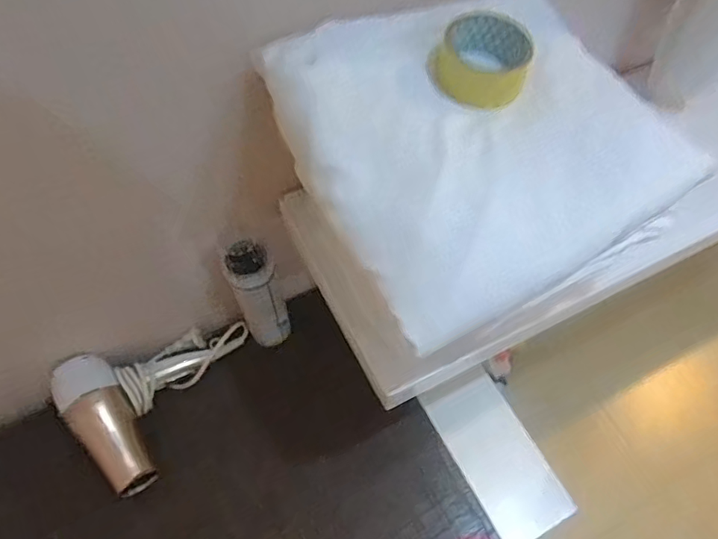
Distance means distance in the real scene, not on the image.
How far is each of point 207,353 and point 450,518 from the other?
444mm

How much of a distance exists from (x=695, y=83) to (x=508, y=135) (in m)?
0.517

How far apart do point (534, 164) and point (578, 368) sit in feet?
3.654

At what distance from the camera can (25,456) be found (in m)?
0.782

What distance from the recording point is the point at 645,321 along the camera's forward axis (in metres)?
1.359

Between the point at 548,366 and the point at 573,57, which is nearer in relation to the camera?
the point at 573,57

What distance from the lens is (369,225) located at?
464 millimetres

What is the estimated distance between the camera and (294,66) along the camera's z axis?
19.75 inches

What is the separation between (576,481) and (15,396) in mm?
1383

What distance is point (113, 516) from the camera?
748mm

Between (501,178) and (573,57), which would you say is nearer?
(501,178)

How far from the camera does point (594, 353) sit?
4.684 ft

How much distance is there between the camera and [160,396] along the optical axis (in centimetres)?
80.6

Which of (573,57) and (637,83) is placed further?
(637,83)

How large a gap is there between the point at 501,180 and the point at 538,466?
49.2cm

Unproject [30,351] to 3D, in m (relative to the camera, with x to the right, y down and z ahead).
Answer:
(-0.455, 0.116, 0.768)

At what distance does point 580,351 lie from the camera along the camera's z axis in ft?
4.640

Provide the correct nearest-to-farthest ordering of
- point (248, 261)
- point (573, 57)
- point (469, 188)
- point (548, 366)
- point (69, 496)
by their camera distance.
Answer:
point (469, 188) → point (573, 57) → point (248, 261) → point (69, 496) → point (548, 366)

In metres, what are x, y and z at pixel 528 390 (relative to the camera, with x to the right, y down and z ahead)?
(0.486, 0.346, 1.459)

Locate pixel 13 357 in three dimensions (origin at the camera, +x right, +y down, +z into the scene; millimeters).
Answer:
(-472, 123, 760)

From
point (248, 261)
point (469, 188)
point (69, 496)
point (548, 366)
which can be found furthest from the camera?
point (548, 366)

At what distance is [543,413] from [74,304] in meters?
1.206

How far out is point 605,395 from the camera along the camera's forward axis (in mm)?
1407
